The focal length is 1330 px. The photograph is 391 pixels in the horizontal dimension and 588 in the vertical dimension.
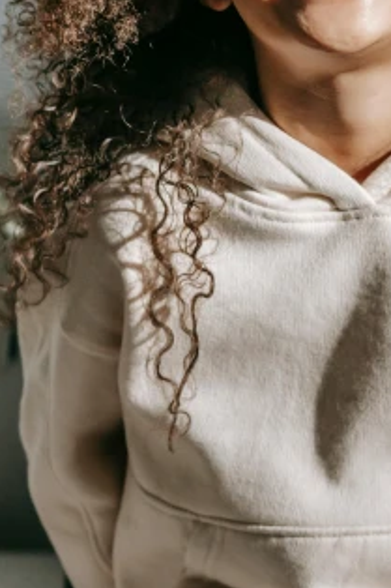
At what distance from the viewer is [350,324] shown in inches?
29.1

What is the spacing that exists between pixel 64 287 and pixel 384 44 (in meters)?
0.24

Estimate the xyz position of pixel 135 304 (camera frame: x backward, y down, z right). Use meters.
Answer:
(-0.75, 0.01, -0.03)

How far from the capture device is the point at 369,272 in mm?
729

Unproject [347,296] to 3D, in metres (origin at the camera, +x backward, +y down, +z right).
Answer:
(-0.73, 0.00, 0.08)

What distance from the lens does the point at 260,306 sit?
0.74m

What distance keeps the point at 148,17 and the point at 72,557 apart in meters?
0.36

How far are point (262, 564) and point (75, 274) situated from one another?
7.8 inches

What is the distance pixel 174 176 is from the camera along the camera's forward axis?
29.2 inches

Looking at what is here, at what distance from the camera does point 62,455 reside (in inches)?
32.6

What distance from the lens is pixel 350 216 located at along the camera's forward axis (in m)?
0.72

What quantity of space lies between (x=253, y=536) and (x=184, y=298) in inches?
5.6

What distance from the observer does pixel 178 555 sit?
2.63 ft

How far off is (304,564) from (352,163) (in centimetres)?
23

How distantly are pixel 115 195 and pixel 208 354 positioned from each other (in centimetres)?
11

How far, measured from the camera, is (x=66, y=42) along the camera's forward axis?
0.72 m

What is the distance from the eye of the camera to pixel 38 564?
3.74 feet

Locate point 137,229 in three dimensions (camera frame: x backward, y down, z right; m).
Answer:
(-0.75, -0.04, -0.03)
